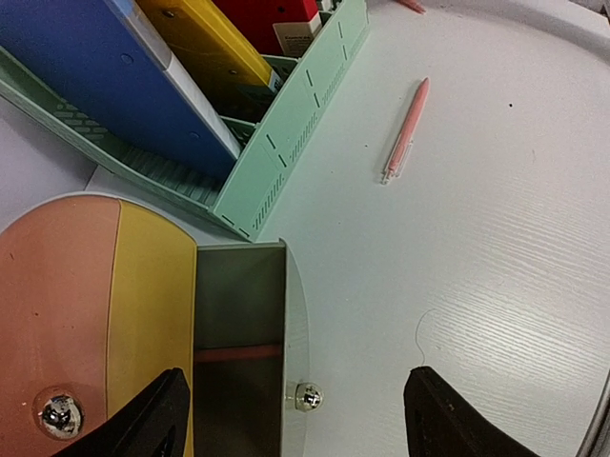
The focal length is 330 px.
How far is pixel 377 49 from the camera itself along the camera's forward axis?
0.372 m

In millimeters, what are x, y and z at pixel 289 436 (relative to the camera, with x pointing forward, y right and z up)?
(187, -5, -144)

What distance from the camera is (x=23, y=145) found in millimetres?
331

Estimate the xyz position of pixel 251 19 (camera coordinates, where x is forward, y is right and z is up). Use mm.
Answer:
(296, -48, 216)

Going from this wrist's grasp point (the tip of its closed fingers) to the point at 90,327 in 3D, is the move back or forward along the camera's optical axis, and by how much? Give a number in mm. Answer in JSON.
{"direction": "forward", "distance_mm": 31}

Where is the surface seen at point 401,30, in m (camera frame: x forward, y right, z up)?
(0.375, 0.144, 0.262)

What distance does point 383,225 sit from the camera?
0.299 meters

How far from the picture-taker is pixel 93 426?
107mm

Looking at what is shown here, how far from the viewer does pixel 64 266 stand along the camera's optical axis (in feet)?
0.387

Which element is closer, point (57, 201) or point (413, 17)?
point (57, 201)

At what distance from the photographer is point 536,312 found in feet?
0.765

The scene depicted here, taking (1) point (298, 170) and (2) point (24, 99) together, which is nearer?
(2) point (24, 99)

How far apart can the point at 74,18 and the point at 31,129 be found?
1.061ft

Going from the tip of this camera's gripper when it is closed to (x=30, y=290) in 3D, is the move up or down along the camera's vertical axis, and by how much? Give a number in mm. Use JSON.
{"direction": "up", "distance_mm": 25}

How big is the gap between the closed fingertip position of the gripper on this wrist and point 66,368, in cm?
9.9

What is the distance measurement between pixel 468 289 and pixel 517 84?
0.261m

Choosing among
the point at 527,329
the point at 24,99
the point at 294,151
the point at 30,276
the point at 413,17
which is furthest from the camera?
the point at 413,17

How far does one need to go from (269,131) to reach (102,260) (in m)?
0.182

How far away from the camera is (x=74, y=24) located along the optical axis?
0.434ft

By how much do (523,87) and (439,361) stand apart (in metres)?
0.329

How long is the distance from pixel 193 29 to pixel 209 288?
0.601 feet

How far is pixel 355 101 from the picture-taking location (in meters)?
0.353

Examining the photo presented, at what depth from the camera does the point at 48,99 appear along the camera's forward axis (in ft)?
0.912

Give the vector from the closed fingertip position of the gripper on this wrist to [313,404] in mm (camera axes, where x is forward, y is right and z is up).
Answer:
(111, 12, -75)

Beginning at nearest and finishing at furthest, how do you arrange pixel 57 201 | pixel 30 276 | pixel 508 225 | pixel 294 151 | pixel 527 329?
pixel 30 276 < pixel 57 201 < pixel 527 329 < pixel 508 225 < pixel 294 151

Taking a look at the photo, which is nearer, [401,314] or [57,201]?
[57,201]

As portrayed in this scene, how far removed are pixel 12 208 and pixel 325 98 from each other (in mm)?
454
